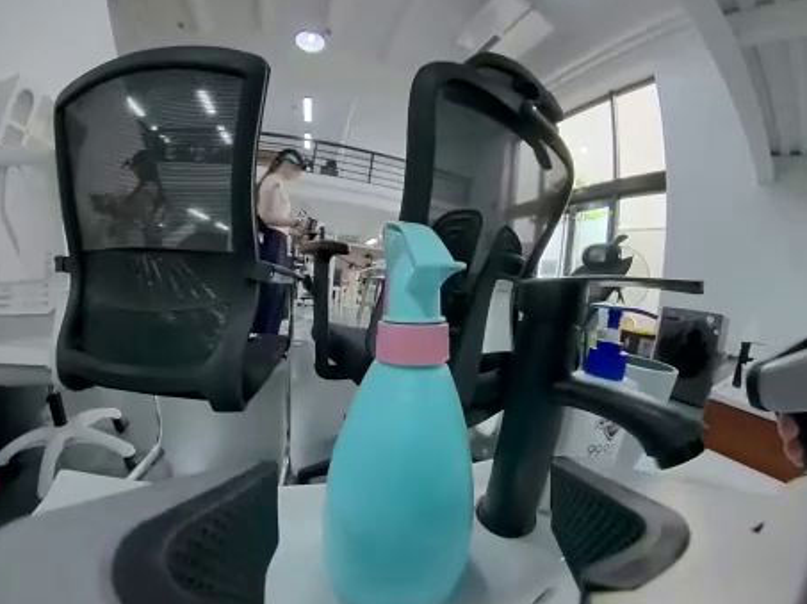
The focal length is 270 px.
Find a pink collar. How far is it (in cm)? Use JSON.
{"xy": [415, 344], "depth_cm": 10.1}
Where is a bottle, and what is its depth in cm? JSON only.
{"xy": [398, 492], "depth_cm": 9.4}
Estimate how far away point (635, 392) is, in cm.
11.1
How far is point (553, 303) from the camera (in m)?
0.15
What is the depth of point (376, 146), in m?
4.92
